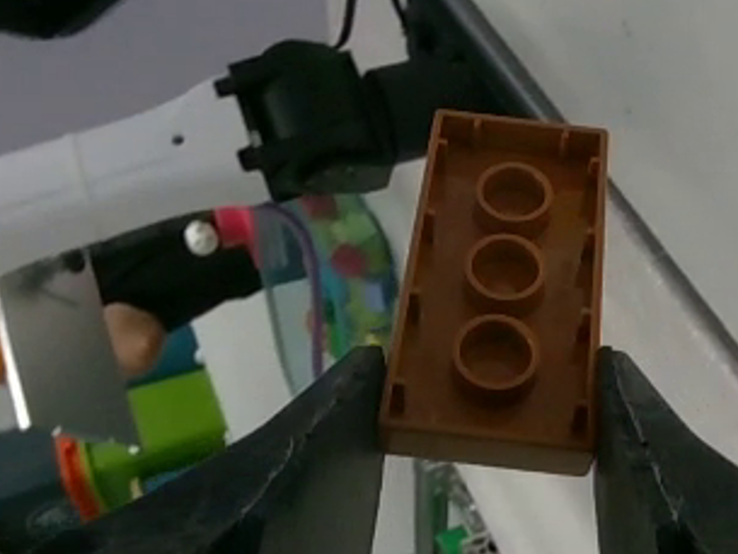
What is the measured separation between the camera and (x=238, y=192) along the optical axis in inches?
21.71

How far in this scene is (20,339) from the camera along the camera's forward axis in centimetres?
92.1

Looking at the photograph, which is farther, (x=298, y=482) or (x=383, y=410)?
(x=383, y=410)

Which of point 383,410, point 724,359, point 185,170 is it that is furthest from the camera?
point 185,170

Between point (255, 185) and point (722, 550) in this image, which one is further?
point (255, 185)

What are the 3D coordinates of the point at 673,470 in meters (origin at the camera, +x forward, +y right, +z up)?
(0.088, 0.029, -0.019)

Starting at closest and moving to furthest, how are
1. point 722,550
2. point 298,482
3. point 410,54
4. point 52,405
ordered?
1. point 722,550
2. point 298,482
3. point 410,54
4. point 52,405

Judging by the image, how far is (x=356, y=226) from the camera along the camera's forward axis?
899 mm

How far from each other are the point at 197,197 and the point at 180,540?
483 millimetres

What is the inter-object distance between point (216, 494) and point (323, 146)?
46.2 centimetres

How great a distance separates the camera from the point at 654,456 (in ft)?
0.30

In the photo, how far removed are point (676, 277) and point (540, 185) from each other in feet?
0.99

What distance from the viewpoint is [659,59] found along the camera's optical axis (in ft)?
1.31

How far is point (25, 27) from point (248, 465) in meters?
0.16

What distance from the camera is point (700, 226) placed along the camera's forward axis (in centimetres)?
40.5

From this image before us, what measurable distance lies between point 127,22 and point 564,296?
2.435 feet

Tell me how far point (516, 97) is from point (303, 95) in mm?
119

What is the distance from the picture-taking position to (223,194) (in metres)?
0.55

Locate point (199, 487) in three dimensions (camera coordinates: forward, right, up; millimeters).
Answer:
(91, -15, -19)

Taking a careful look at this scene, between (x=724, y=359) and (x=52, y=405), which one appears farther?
(x=52, y=405)

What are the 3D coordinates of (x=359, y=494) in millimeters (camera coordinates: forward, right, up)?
(123, -1, -27)

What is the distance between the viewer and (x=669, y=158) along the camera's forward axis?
41.4 centimetres

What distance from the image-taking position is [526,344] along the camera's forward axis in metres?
0.15
